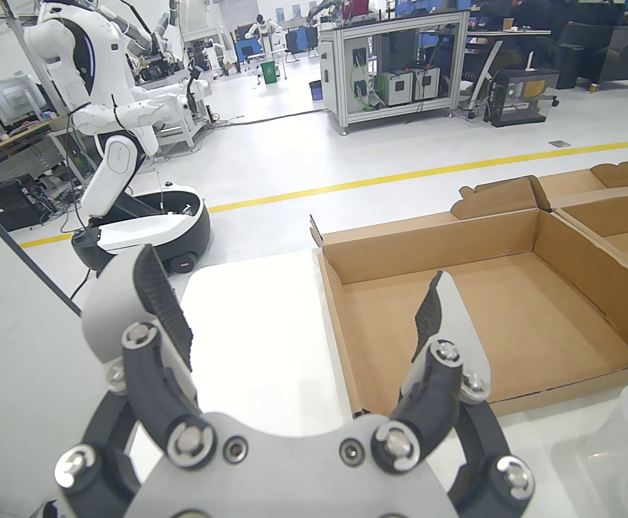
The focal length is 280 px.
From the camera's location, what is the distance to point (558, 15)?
7.744 feet

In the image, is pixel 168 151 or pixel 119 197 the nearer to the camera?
pixel 119 197

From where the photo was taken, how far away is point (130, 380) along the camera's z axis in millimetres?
69

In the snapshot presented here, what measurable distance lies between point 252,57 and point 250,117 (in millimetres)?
2605

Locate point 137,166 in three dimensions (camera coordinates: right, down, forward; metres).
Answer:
(-0.883, -0.467, 1.284)

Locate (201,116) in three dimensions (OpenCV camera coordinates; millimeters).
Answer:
(-1518, -1938, 3556)

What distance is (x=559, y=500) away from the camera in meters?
0.204

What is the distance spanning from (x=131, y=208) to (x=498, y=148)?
2663 millimetres

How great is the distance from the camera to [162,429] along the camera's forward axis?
0.061 m

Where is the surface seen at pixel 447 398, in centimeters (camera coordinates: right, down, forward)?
(3.4, 3.6, 7.2)

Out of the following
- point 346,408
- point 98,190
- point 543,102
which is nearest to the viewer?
point 346,408

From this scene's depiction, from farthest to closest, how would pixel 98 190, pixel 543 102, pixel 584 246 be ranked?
pixel 543 102 → pixel 98 190 → pixel 584 246

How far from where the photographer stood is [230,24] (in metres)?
5.097

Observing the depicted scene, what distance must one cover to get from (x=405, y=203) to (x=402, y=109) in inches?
60.55

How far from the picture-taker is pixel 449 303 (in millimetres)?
104

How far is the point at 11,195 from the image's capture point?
83.87 inches

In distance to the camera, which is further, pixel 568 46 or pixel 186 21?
pixel 186 21

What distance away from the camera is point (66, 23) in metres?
0.828

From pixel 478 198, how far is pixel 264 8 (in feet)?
20.740

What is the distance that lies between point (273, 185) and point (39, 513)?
7.008 ft

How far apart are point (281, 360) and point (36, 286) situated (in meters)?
0.456

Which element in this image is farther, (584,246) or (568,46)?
(568,46)

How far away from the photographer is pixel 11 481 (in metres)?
0.295
